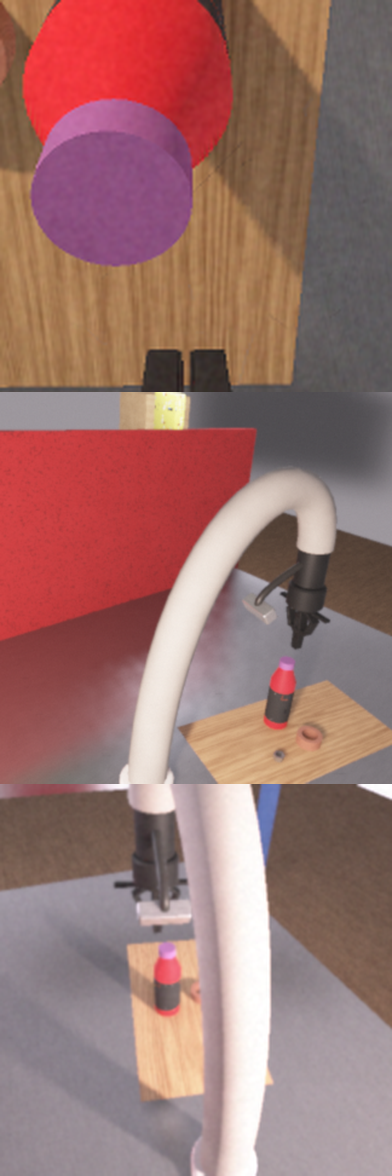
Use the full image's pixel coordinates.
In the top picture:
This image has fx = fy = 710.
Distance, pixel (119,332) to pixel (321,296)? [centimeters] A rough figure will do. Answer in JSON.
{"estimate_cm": 10}
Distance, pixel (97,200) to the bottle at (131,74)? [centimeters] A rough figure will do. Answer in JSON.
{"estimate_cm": 3}
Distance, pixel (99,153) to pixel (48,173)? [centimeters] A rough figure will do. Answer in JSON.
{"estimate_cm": 1}
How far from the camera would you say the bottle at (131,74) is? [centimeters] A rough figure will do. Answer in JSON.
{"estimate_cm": 14}
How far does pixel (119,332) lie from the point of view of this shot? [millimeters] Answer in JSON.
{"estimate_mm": 354}
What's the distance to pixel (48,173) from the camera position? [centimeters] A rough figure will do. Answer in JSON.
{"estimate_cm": 13}
